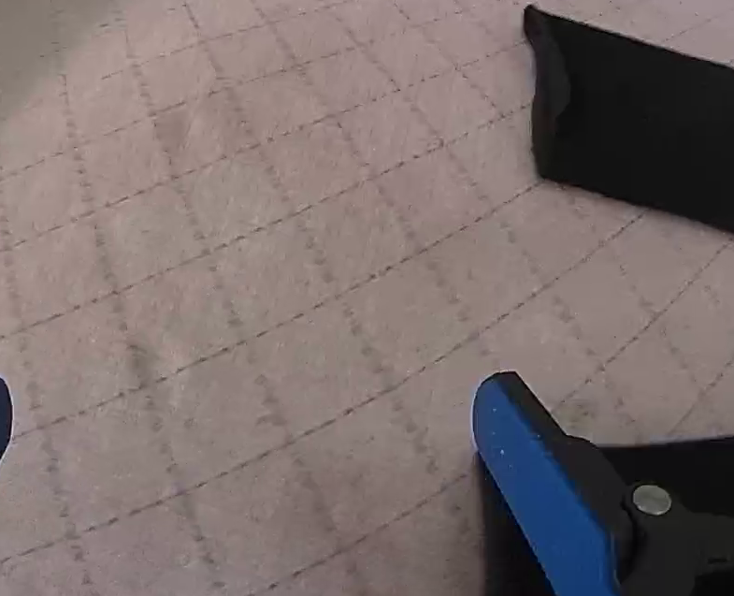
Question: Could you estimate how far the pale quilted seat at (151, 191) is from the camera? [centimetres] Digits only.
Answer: 19.3

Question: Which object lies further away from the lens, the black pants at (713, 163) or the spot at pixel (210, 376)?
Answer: black pants at (713, 163)

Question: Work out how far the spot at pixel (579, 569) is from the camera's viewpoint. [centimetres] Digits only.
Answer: 7.7

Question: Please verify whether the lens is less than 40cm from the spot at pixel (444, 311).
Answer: yes

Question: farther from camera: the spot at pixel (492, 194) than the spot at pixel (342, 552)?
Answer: yes

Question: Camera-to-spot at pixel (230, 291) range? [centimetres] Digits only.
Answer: 17.9

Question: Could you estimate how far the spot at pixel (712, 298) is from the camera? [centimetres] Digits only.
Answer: 20.2

